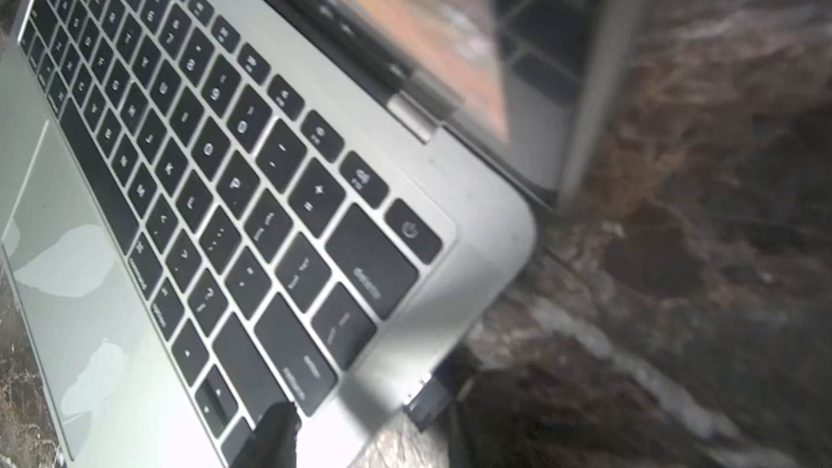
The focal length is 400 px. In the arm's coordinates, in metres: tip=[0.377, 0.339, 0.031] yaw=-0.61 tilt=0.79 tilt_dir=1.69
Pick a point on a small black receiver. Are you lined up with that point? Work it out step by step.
Small black receiver: pixel (431, 397)
Going straight down, the gripper lands at: (388, 406)
Gap right in the image ≈ 0.009 m
Gap up in the image ≈ 0.003 m
Image right, in the arm's axes = (cos(yaw), sin(yaw)) = (cos(-0.61), sin(-0.61)) = (0.820, -0.573)
Image up, in the arm's axes = (-sin(yaw), cos(yaw)) = (0.573, 0.820)
Move = gap right × image right + gap up × image up = 0.009 × (0.820, -0.573) + 0.003 × (0.573, 0.820) = (0.009, -0.003) m
New position = tip + move = (0.377, 0.339) + (0.009, -0.003) = (0.386, 0.336) m
Distance to move = √(0.009² + (-0.003)²) = 0.009 m
Lined up (within 0.02 m)? 0.009 < 0.02, so yes
